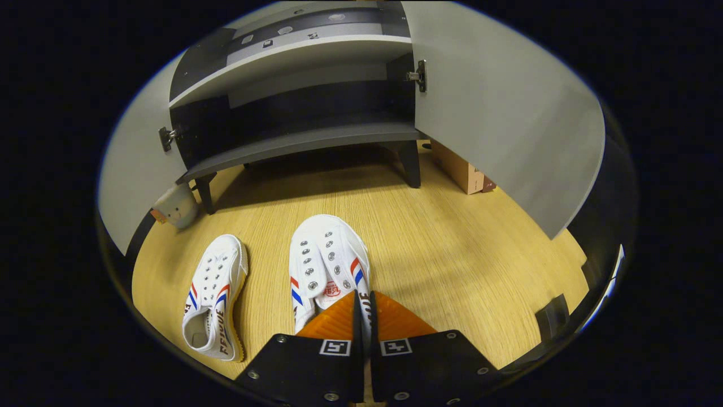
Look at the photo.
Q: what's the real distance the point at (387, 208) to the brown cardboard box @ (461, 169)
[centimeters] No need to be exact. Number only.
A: 19
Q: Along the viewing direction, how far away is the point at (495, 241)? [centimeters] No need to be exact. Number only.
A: 24
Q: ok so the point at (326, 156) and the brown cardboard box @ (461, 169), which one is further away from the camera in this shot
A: point at (326, 156)
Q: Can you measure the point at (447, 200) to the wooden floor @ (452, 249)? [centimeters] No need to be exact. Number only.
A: 13
